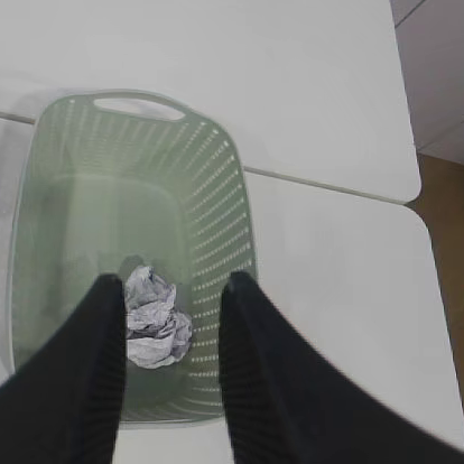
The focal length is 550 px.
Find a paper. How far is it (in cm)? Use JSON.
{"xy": [157, 319], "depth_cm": 36.2}
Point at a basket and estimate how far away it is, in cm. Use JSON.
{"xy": [39, 205], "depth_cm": 42.3}
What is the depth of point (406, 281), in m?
0.519
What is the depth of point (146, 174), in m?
0.460
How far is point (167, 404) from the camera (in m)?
0.382
